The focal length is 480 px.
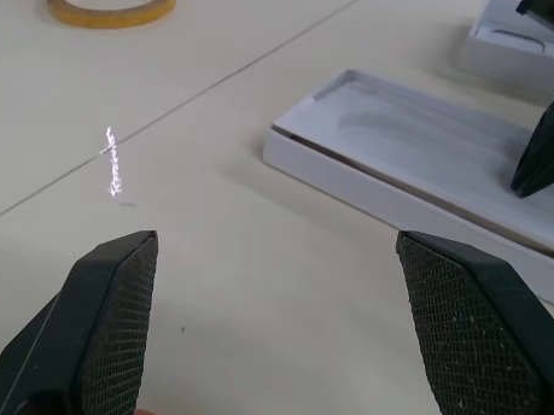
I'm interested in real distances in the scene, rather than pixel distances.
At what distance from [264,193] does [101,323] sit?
0.17 m

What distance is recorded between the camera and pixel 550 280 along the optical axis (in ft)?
0.67

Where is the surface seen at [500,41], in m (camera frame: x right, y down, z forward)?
(0.176, -0.132, 0.388)

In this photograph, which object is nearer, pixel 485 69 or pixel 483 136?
pixel 483 136

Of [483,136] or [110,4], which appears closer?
[483,136]

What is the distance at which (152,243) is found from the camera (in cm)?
9.7

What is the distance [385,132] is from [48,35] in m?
0.26

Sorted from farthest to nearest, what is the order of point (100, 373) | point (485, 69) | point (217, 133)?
point (485, 69) > point (217, 133) > point (100, 373)

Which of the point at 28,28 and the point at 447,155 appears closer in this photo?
the point at 447,155

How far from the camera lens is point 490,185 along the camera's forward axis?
25.5 centimetres

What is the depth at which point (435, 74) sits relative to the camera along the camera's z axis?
0.34 metres

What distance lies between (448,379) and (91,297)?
60 millimetres

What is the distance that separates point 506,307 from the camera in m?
0.07

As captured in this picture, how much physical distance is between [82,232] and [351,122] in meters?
0.17

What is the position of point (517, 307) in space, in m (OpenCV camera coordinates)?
(0.034, 0.014, 0.071)

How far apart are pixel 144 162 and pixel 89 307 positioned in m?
0.19

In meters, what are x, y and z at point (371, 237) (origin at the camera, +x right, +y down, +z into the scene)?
(0.043, 0.014, 0.222)

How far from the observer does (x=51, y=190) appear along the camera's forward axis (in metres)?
0.22

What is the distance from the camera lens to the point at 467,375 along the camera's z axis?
76mm

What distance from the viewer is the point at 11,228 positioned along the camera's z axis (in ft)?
0.67

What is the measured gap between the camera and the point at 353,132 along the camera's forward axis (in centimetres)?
28.0

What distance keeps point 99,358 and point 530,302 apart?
0.204 ft

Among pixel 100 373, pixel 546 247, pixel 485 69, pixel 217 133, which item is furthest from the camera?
pixel 485 69
